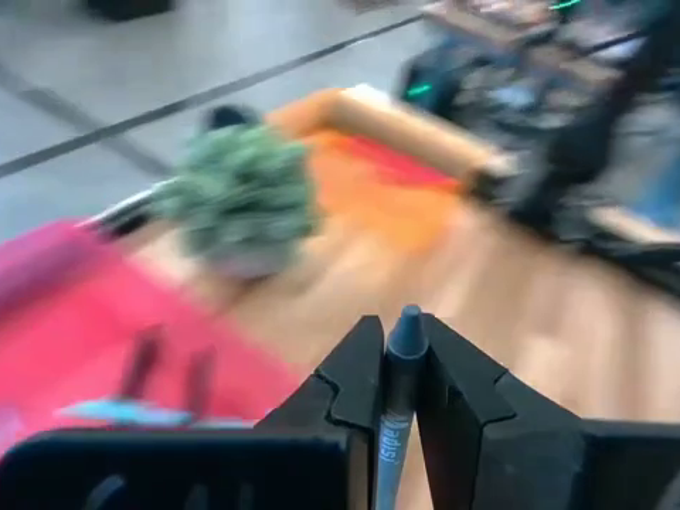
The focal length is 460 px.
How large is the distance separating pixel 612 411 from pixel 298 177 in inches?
15.14

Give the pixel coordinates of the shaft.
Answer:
(387, 427)

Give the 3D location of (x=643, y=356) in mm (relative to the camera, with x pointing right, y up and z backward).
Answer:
(351, -117, -511)

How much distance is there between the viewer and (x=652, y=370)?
0.496 metres

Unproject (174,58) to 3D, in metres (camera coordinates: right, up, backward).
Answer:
(-1.013, 1.208, -2.863)

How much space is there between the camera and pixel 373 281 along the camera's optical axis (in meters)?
0.510

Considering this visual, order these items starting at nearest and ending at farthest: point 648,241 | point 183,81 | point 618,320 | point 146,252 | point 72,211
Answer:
point 146,252, point 618,320, point 648,241, point 72,211, point 183,81

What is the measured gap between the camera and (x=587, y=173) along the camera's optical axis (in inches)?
23.55

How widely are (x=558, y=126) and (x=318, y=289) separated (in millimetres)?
395

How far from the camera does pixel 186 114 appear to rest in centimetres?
240.9

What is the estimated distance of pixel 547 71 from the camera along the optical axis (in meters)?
1.543

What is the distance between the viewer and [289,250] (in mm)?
414

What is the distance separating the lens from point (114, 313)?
1.339 feet

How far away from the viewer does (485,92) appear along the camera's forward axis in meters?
2.570

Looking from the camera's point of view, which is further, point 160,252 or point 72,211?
point 72,211

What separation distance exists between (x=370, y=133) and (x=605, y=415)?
0.503 m

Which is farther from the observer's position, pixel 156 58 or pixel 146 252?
pixel 156 58

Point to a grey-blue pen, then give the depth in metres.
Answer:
(401, 340), 0.095 metres

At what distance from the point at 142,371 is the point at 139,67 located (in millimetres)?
2772
